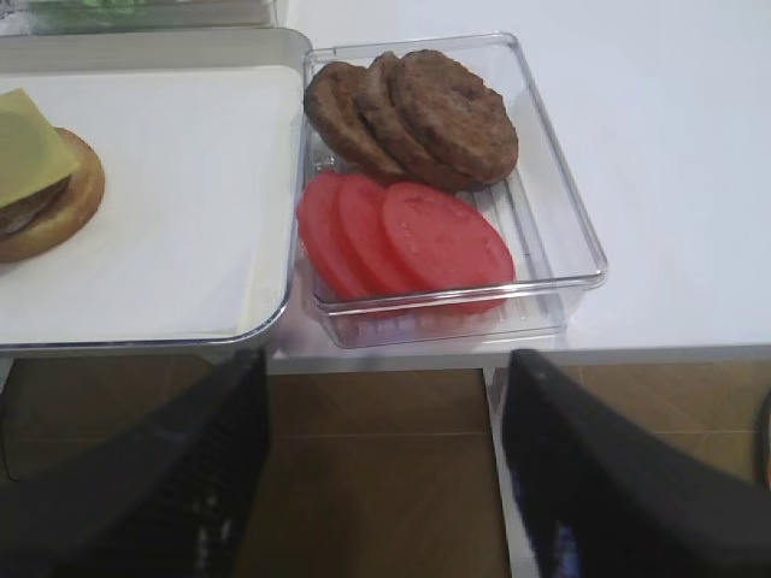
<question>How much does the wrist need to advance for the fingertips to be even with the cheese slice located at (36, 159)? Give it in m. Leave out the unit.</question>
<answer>0.218</answer>
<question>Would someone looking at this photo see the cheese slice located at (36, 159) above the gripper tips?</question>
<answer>yes</answer>
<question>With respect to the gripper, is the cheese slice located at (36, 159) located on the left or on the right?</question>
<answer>left</answer>
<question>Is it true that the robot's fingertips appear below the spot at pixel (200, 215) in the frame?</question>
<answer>yes</answer>
